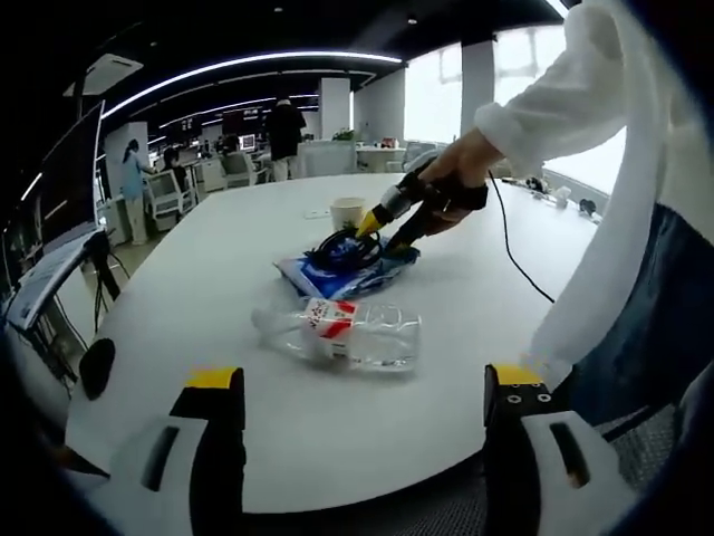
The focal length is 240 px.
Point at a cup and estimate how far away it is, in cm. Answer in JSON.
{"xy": [346, 209], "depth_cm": 40.9}
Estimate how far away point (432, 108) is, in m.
3.250
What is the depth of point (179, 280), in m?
0.338
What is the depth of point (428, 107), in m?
3.330
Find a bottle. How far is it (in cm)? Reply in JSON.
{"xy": [365, 335], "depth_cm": 20.3}
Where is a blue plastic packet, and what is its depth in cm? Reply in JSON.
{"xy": [314, 281], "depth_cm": 29.1}
